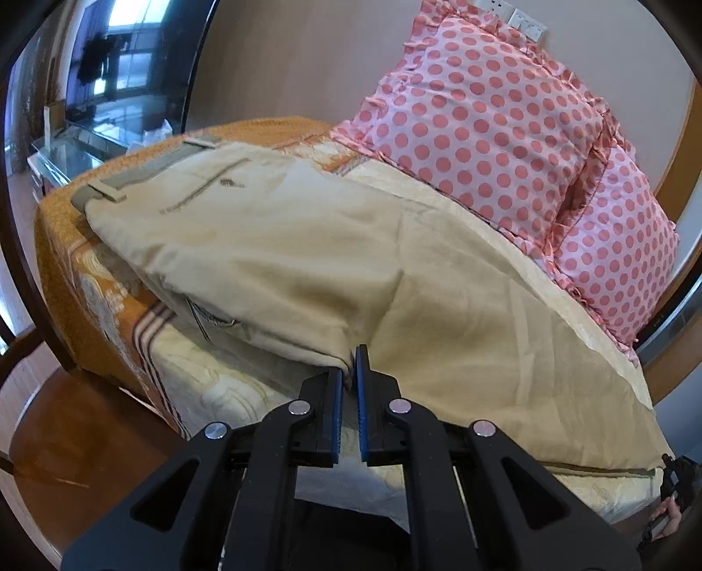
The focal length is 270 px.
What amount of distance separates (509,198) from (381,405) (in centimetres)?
48.6

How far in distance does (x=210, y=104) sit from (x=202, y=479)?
933 millimetres

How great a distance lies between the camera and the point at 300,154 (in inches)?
14.00

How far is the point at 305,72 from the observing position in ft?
1.711

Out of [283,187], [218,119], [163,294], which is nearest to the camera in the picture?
[163,294]

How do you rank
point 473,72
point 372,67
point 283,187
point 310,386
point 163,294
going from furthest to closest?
1. point 372,67
2. point 473,72
3. point 283,187
4. point 163,294
5. point 310,386

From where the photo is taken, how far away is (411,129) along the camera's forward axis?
0.423 metres

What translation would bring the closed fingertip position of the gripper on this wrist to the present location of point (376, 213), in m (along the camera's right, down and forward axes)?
(0.023, -0.099, 0.104)

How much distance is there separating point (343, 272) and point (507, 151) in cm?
45.6

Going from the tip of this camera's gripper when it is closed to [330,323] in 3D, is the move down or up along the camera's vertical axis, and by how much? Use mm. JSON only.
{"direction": "up", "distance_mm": 18}

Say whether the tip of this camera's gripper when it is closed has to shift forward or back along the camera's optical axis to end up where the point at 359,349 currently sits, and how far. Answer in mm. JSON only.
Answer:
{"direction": "back", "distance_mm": 22}

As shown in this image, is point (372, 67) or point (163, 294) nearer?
point (163, 294)

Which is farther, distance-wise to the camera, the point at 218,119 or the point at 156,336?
the point at 218,119

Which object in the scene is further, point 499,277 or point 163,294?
point 499,277

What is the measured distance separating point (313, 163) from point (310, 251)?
243mm

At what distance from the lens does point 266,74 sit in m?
0.542

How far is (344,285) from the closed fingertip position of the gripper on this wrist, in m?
0.035

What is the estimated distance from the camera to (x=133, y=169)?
17.1cm

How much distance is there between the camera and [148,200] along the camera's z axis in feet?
0.495

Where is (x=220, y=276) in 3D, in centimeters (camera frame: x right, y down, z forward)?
(-5.9, -0.4, 11.3)

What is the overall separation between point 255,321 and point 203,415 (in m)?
0.070

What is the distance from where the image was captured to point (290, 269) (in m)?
0.127

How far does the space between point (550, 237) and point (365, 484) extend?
1.881 ft

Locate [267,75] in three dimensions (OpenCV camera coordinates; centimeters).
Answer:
(-22.4, -56.8, 54.3)

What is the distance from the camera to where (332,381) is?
9.2 cm

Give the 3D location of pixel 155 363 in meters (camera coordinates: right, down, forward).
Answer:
(-0.106, 0.042, 0.115)

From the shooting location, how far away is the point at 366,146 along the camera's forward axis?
19.05 inches
